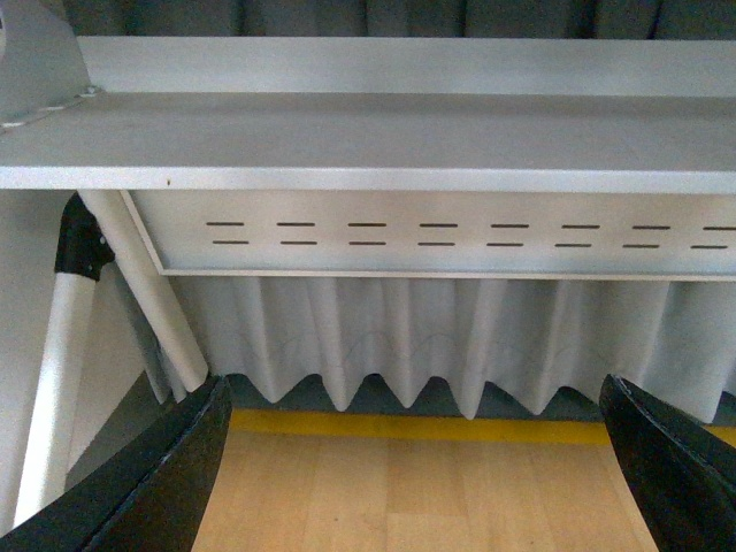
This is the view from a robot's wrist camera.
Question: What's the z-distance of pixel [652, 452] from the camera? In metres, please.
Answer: 0.082 metres

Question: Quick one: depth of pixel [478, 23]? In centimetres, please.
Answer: 49.8 centimetres

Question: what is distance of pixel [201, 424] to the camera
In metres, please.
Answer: 0.084 metres

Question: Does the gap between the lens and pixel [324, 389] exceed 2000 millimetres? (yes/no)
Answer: No

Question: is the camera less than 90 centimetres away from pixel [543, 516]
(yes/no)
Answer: Yes

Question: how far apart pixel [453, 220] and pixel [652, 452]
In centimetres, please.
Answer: 49.0 centimetres

